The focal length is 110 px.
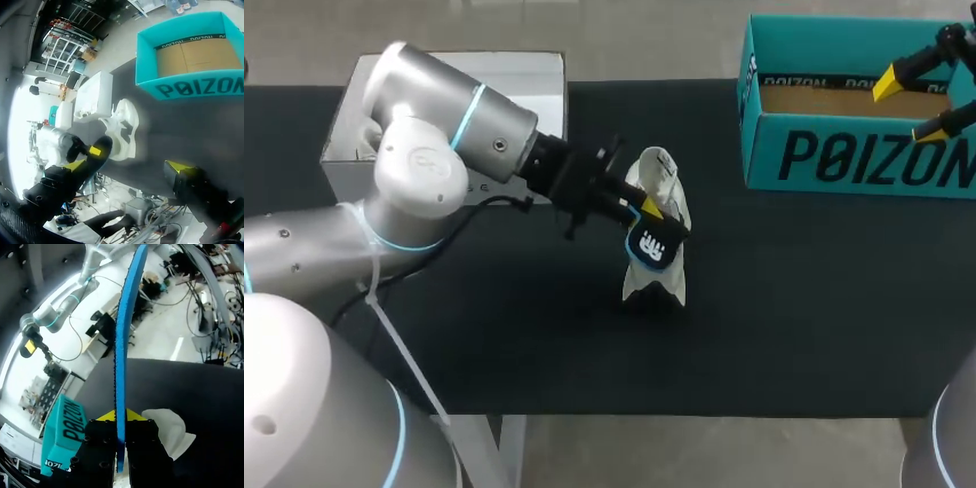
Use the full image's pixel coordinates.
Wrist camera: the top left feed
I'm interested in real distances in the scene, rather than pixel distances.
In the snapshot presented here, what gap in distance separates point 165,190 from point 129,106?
39.7 cm

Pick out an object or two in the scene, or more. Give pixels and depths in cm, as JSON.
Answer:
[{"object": "white box", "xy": [91, 96], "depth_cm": 71.6}, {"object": "shoe", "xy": [122, 129], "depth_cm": 44.8}, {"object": "shoebox", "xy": [201, 55], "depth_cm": 28.2}]

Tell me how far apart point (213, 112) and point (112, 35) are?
11.129ft

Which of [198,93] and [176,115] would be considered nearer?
[198,93]

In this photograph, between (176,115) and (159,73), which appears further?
(159,73)

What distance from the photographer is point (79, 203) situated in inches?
103.28

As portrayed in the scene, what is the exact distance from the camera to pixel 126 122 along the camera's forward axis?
465 millimetres

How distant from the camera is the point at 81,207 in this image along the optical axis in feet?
8.328

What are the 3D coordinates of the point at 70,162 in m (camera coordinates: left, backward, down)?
(0.215, -0.387, 0.164)

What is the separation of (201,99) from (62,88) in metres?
5.058

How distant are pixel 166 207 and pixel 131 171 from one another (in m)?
0.888

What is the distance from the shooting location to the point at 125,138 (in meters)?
0.448

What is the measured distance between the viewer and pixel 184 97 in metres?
0.337

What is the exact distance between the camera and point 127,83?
0.574 m

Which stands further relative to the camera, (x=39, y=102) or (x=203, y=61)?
(x=39, y=102)

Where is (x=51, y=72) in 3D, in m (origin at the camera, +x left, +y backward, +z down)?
(3.182, -3.681, -2.209)

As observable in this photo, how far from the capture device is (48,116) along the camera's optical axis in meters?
3.583

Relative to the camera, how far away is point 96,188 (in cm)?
189.7
